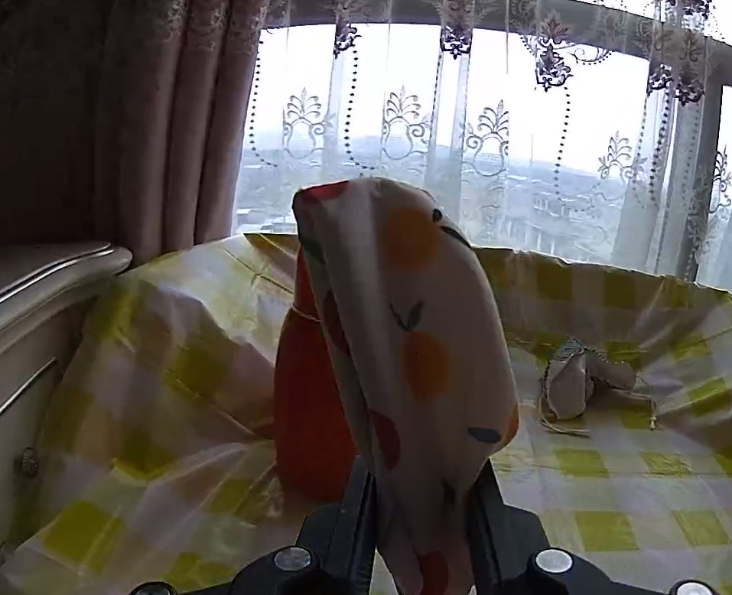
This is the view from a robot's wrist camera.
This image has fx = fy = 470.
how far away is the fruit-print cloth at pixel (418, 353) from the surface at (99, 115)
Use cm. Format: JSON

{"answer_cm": 57.5}

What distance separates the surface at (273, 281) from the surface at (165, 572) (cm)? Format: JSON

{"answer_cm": 43.2}

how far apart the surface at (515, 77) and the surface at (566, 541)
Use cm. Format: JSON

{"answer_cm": 64.8}

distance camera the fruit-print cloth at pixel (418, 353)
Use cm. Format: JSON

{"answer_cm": 9.8}

